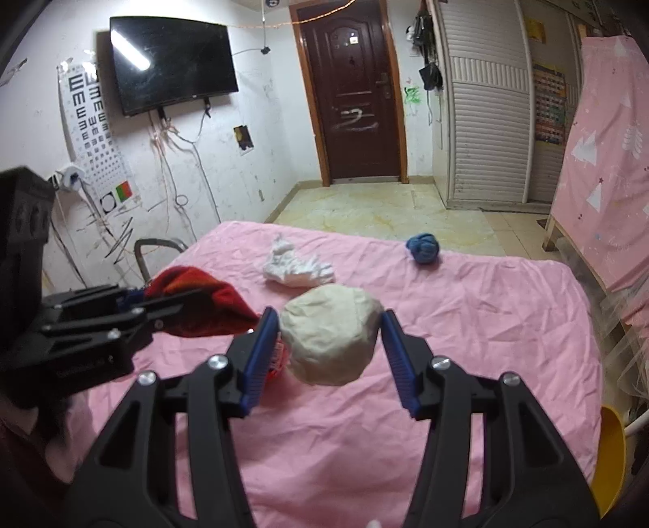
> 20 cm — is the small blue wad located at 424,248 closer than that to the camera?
no
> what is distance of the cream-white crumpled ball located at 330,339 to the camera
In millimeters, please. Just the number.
95
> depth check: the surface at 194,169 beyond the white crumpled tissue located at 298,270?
yes
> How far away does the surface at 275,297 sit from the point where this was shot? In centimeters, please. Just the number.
26.7
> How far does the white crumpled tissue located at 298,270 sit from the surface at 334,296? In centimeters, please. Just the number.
15.4
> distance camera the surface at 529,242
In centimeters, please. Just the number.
136.0
